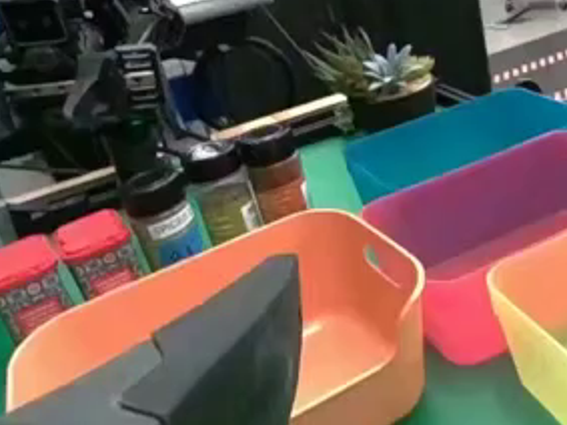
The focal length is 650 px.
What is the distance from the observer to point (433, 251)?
1.556ft

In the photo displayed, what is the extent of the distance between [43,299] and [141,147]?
14.8 cm

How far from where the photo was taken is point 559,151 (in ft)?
1.545

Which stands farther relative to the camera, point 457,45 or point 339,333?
point 457,45

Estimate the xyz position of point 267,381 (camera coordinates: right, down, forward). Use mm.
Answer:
(-2, 23, 92)

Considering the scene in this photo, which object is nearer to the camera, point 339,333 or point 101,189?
point 339,333

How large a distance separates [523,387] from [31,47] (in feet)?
1.491

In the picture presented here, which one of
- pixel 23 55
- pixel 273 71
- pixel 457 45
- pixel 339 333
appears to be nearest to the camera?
pixel 339 333

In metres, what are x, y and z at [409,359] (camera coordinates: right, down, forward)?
(0.065, 0.075, 0.330)

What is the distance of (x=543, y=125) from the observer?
561 millimetres

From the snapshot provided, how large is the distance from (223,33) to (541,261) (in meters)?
1.008

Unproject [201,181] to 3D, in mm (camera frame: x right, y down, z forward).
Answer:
(-62, -25, 527)

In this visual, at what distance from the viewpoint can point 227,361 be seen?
0.078 meters

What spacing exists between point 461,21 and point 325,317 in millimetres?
1839

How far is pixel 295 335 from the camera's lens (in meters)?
0.105

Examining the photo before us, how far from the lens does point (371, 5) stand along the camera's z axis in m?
2.199

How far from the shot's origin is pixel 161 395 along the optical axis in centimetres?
6.7

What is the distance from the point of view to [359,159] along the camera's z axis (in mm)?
575

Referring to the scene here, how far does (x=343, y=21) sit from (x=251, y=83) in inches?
37.82

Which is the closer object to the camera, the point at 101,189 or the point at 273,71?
the point at 101,189

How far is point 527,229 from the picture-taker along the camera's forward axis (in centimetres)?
48.3

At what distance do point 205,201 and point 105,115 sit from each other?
105 millimetres

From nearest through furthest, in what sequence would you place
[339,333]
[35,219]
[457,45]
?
[339,333] → [35,219] → [457,45]
